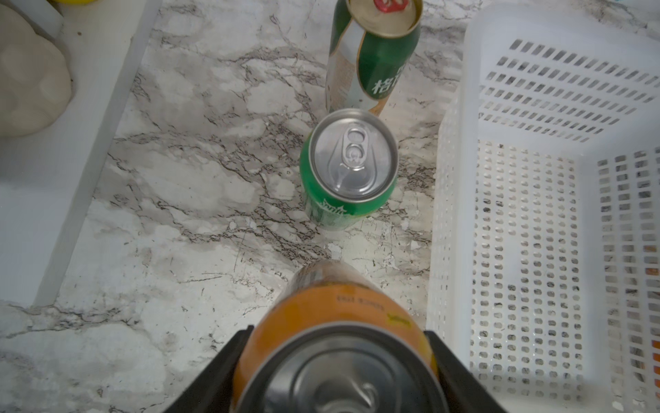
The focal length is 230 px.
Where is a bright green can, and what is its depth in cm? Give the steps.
Position in the image: (349, 155)
Endpoints: (299, 169), (397, 169)
Size in pixels = 397 - 299 = 98 px
True size ≈ 5.8 cm
Depth = focal length · true size / size in pixels = 230 · 5.8 / 98 = 13.6 cm
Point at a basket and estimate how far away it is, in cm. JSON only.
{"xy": [544, 311], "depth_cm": 25.1}
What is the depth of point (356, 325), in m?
0.06
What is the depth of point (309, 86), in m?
0.26
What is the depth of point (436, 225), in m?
0.24
